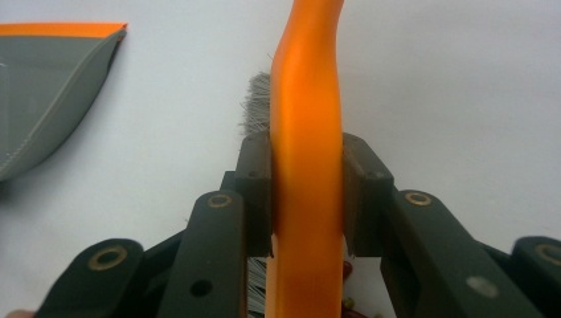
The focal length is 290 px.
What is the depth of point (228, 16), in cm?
17.8
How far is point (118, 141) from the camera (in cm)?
19.0
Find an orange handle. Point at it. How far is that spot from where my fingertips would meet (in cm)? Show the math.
Where the fingertips would meet: pixel (302, 181), depth ≈ 11.2 cm
Orange handle: pixel (304, 272), depth ≈ 8.3 cm
Ahead = object depth - fingertip depth = 8.3 - 11.2 = -2.9 cm
Right of the fingertips ≈ -0.2 cm
Down from the fingertips ≈ 2.4 cm
Total distance = sqrt(ahead^2 + right^2 + down^2) = sqrt((-2.9)^2 + (-0.2)^2 + 2.4^2) = 3.8 cm
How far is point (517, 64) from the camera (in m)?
0.119
